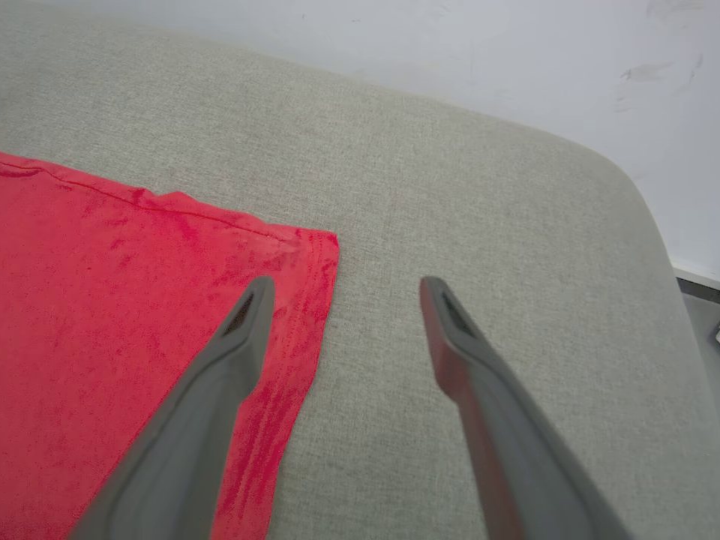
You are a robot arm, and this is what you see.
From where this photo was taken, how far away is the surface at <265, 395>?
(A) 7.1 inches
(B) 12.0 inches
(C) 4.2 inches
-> A
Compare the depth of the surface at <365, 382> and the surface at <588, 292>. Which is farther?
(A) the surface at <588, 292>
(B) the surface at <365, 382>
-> A
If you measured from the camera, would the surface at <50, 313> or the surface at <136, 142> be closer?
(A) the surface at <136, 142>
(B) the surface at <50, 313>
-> B
